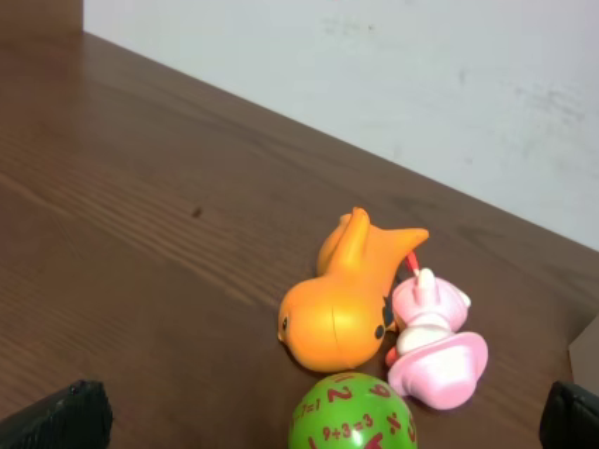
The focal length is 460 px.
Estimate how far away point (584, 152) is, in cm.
53.8
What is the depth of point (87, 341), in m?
0.276
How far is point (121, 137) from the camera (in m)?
0.470
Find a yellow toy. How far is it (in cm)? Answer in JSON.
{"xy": [332, 328], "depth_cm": 27.3}
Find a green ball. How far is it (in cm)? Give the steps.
Location: (353, 446)
Edge pixels: (290, 434), (415, 434)
Apparent size = 415 - 290 = 125 px
Real size: about 6.2 cm
Depth = focal length * real size / apparent size = 460 * 6.2 / 125 = 22.8 cm
